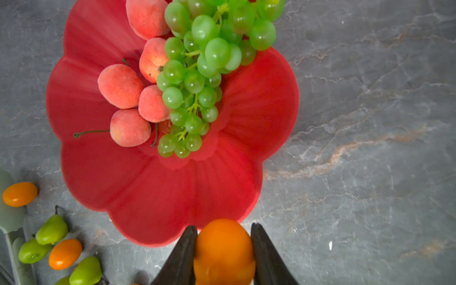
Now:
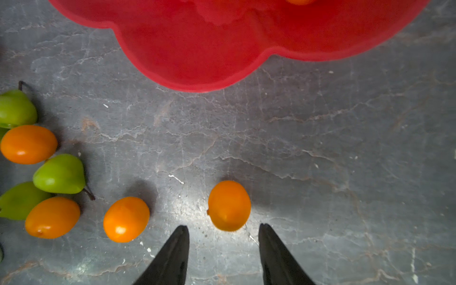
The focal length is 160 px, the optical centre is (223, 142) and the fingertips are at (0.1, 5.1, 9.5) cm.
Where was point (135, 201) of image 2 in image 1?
out of view
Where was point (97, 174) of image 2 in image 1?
[109, 266]
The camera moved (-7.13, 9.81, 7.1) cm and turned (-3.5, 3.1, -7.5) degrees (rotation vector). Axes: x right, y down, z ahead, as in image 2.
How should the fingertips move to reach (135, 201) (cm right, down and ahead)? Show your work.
In image 1: out of view, so can't triangulate
Estimated depth ≈ 13.2 cm
Right of the camera ≈ -7.3 cm
Down from the camera ≈ 4.6 cm
From the fingertips = (right, down, depth) - fingertips = (-7.3, 4.6, 13.2) - (0.1, 5.1, 9.5) = (-7.4, -0.5, 3.7) cm
Would closing now pinch that exact spot? no
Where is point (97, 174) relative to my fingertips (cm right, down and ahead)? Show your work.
In image 1: (109, 266)
Lens distortion: small, but non-square pixels can throw off triangulation
Estimated depth ≈ 15.4 cm
Right of the camera ≈ -12.2 cm
Down from the camera ≈ 2.9 cm
From the fingertips = (right, down, depth) - fingertips = (-12.2, 2.9, 15.4) - (0.1, 5.1, 9.5) = (-12.3, -2.2, 5.9) cm
Would closing now pinch that exact spot? no
